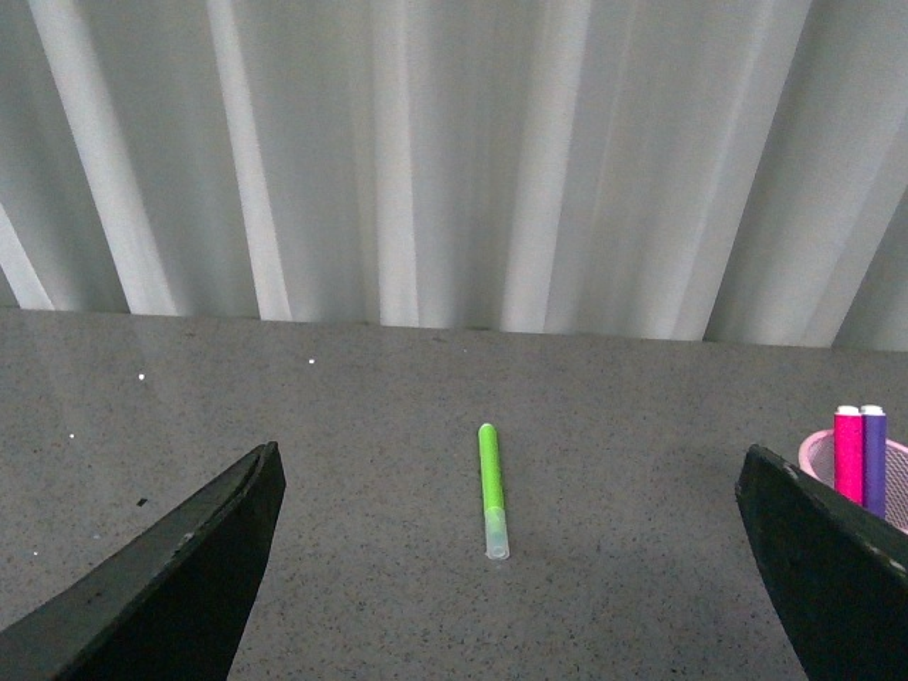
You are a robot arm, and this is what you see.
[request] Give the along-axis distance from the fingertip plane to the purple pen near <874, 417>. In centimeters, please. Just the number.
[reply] 21.8
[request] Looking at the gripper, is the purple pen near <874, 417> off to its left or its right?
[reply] right
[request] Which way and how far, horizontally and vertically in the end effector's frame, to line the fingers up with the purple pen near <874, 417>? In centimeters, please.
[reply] right 26.8; down 15.4
